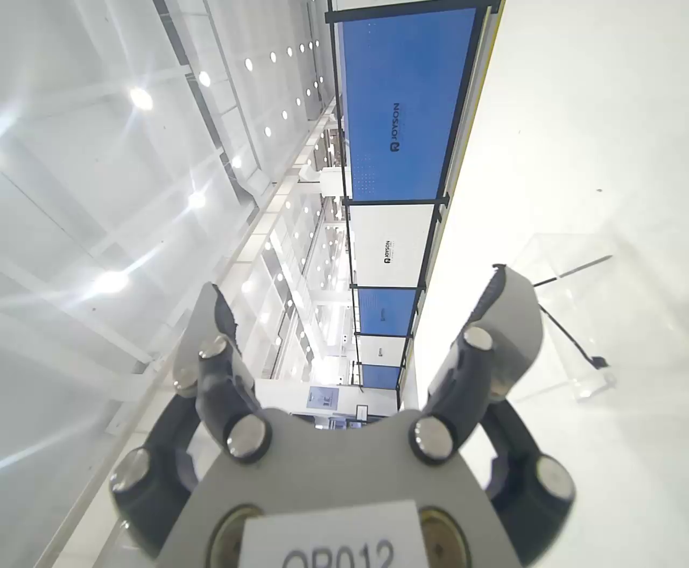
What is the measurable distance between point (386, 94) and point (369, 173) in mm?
569

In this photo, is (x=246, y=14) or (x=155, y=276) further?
(x=246, y=14)

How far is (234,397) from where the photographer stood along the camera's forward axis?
0.228ft

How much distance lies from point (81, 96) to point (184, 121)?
3.751 feet

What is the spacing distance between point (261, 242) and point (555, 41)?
4459 millimetres

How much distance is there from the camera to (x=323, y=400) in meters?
4.365

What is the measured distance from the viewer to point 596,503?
0.159m

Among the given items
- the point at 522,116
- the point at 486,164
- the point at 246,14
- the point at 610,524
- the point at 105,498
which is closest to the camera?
the point at 610,524

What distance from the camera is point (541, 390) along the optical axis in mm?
218

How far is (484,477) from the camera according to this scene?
1.118ft

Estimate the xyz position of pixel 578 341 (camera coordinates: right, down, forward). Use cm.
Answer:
(16.1, 5.6, 17.8)

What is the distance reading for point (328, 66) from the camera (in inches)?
283.47

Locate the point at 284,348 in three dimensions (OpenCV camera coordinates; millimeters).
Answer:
(-1658, 1763, 5171)

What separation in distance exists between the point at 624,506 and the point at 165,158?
450.8cm

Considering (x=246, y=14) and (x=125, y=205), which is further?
(x=246, y=14)

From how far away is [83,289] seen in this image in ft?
8.222

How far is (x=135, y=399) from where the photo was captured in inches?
116.66

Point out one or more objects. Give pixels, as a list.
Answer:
- clear acrylic block (561, 251)
